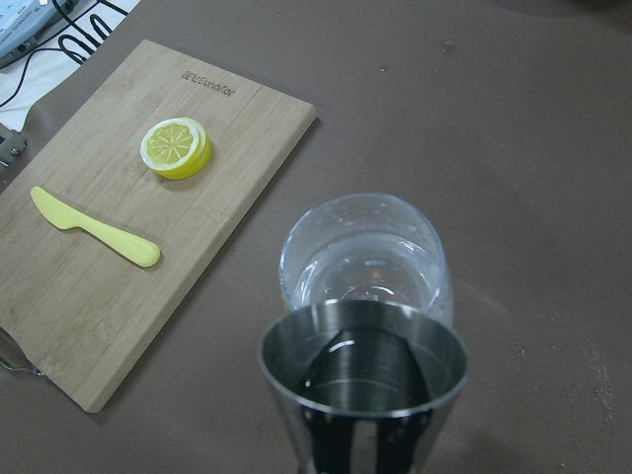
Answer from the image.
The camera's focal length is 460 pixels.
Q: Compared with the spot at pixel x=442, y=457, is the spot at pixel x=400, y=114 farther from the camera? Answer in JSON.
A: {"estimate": true}
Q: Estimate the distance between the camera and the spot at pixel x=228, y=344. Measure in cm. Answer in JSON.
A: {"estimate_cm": 37.4}
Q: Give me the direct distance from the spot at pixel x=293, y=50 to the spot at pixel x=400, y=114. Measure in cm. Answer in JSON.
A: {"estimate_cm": 14.8}
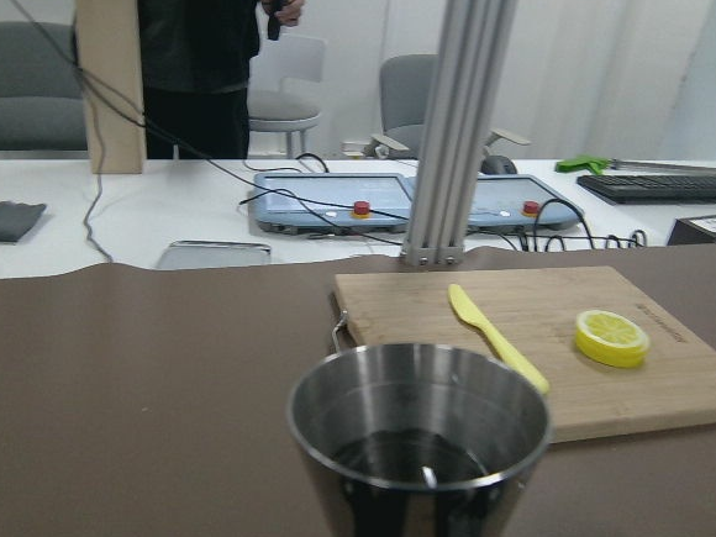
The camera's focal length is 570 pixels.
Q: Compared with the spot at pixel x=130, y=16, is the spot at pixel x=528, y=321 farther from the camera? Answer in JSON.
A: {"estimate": false}
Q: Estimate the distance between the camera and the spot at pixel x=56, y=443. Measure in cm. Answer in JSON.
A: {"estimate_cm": 40.4}
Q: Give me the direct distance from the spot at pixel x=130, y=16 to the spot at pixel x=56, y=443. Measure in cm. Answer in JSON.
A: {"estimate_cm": 86.0}
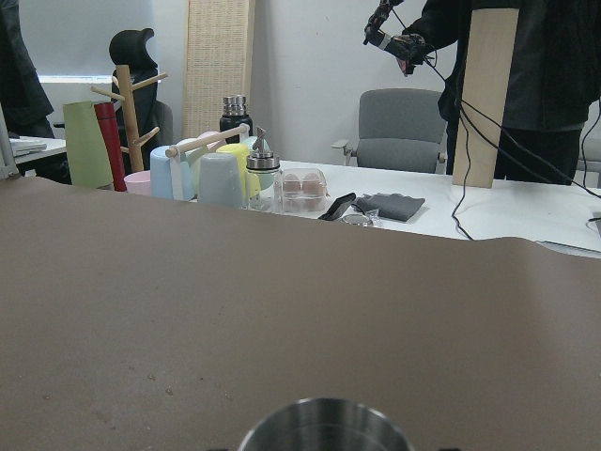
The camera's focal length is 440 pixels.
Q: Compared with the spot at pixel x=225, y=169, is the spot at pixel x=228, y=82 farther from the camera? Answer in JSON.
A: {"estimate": true}
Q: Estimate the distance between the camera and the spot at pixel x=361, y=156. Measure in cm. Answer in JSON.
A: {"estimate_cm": 224.3}
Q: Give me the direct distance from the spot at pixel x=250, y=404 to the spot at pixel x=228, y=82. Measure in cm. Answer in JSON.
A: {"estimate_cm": 229.1}
